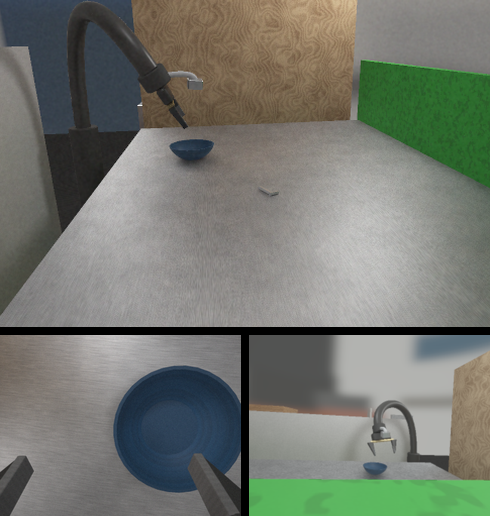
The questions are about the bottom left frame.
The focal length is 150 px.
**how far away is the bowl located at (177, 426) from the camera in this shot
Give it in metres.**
0.156 metres

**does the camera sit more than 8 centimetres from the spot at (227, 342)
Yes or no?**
yes

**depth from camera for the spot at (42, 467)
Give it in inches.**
7.1 inches

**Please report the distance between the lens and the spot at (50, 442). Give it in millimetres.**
176 millimetres

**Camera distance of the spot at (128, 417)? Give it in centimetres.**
14.7 centimetres

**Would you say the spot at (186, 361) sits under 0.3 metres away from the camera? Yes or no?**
yes

